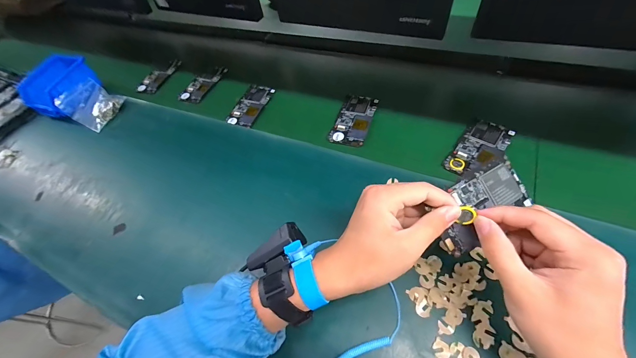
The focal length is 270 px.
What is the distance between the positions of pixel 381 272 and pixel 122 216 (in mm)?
449

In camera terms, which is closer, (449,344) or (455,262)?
(449,344)

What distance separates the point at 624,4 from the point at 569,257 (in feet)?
1.430

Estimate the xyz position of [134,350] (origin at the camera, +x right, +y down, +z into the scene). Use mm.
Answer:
(-183, 171, 270)

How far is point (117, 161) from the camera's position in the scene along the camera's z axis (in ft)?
1.736

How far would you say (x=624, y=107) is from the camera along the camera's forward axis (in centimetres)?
55.7

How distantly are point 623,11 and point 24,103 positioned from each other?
3.782 feet

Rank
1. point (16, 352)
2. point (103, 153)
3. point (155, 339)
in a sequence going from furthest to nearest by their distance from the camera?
point (16, 352), point (103, 153), point (155, 339)

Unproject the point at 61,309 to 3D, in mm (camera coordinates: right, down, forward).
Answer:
(-996, 506, 1049)

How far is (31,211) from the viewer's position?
0.494 metres

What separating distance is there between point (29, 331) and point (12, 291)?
53.2 centimetres

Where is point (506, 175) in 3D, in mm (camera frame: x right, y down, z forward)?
(208, -3, 299)

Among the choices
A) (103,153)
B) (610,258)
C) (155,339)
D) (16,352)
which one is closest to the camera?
(610,258)

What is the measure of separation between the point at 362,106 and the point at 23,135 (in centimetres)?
76.8

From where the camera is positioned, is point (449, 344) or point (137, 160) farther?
point (137, 160)

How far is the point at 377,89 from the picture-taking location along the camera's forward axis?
72.7 centimetres

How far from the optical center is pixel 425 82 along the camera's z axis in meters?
0.682

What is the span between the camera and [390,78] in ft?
2.330

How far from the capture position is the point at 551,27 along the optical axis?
0.431 meters

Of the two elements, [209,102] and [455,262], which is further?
[209,102]

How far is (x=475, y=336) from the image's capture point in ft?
0.966

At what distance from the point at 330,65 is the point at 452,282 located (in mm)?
603

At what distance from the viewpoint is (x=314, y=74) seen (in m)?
0.734
